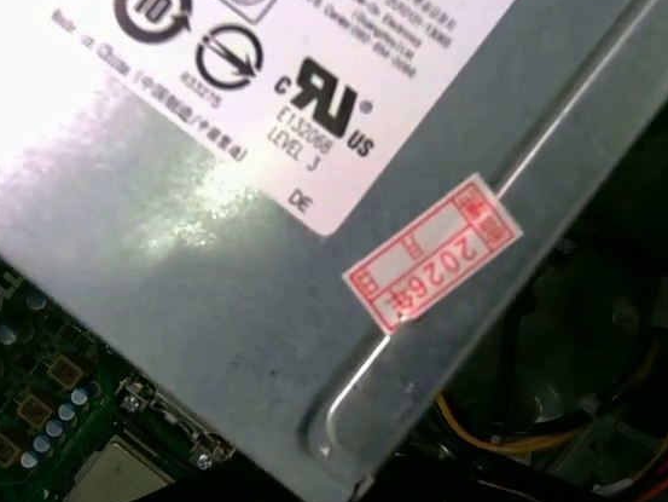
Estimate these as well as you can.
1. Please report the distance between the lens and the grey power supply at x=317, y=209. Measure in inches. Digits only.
1.7
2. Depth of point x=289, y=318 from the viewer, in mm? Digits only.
42
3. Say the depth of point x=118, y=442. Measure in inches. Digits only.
6.9
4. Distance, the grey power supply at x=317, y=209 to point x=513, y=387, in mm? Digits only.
178
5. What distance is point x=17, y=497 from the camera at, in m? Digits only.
0.181
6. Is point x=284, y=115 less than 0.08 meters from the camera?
Yes
